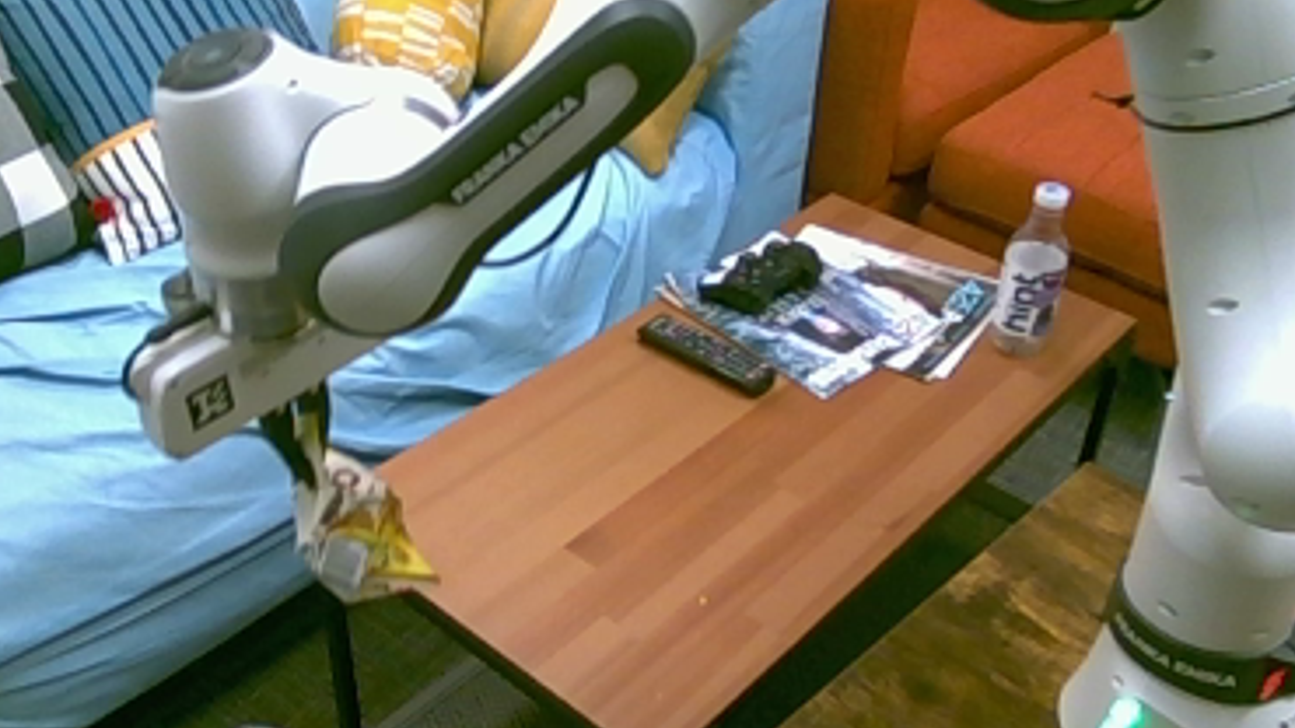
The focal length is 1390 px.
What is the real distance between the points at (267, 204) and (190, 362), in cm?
12.1
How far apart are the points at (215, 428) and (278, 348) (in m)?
0.07
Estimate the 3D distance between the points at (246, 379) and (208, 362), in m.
0.04
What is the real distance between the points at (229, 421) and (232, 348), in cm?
5.7
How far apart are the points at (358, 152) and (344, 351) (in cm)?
22.2
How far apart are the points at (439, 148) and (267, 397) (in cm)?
27.6
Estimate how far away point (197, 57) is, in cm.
78.5
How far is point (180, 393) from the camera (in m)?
0.87
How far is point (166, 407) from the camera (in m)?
0.86
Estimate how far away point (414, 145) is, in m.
0.78
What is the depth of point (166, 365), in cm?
85.6
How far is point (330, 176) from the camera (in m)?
0.75
